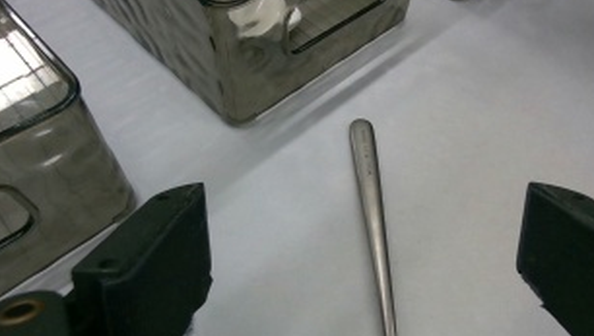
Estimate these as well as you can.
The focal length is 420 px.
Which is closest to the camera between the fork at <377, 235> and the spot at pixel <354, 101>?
The fork at <377, 235>, it seems.
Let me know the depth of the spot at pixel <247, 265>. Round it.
Depth: 19 cm.
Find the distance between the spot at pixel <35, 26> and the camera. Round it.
About 27 cm.
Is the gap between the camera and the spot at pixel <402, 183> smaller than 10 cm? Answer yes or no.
No
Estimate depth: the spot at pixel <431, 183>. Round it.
I'd estimate 21 cm.
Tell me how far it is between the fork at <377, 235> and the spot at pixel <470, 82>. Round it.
It comes to 13 cm.
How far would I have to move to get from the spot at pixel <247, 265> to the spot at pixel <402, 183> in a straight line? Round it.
roughly 9 cm
